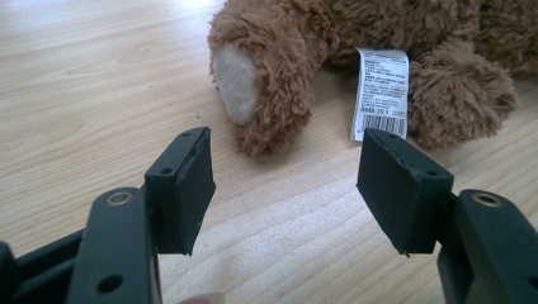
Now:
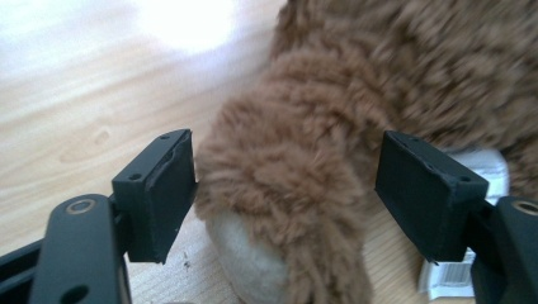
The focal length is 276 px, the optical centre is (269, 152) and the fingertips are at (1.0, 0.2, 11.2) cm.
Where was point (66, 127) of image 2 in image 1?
[122, 45]
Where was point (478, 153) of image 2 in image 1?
[390, 51]
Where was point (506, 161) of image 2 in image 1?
[409, 58]
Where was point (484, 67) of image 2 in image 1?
out of view
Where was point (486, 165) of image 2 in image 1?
[394, 56]
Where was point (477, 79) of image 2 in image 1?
out of view
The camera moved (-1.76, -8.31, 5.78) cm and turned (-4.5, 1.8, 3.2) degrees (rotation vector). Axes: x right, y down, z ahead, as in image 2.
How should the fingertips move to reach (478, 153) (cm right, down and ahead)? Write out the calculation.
In image 1: (390, 51)
Lens distortion: small
Corrected for the turn = (390, 51) rotated by (4.5, -1.8, -3.2) degrees = (377, 21)
Disparity in y = 21 - 153 = -132 px
Pixels from centre = 21 - 152 = -131 px
Depth = (focal length × move down - pixels from centre × move ahead) / disparity = (276 × (-8.31) - (-131) × 5.78) / (-132) = (-2293.56 - (-757.18)) / (-132) = -1536.38 / (-132) = 11.6 cm
Right of the camera = (x - centre x) × depth / focal length = (478 - 269) × 11.6 / 276 = 8.8 cm
Down from the camera = (y - centre y) × depth / focal length = (153 - 152) × 11.6 / 276 = 0.0 cm
From the fingertips = (right, down, depth) - fingertips = (8.8, 0.0, 11.6) - (1.0, 0.2, 11.2) = (7.8, -0.2, 0.4) cm
Would the fingertips close on that exact spot? no
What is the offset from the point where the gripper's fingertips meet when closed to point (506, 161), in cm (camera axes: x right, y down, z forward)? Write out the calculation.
In image 1: (409, 58)
Lens distortion: small
Corrected for the turn = (409, 58) rotated by (4.5, -1.8, -3.2) degrees = (396, 27)
Disparity in y = 27 - 161 = -134 px
Pixels from centre = 27 - 152 = -125 px
Depth = (focal length × move down - pixels from centre × move ahead) / disparity = (276 × (-8.31) - (-125) × 5.78) / (-134) = (-2293.56 - (-722.5)) / (-134) = -1571.06 / (-134) = 11.7 cm
Right of the camera ≈ 10.2 cm
Down from the camera ≈ 0.4 cm
From the fingertips = (right, down, depth) - fingertips = (10.2, 0.4, 11.7) - (1.0, 0.2, 11.2) = (9.2, 0.2, 0.5) cm
Would the fingertips close on that exact spot? no
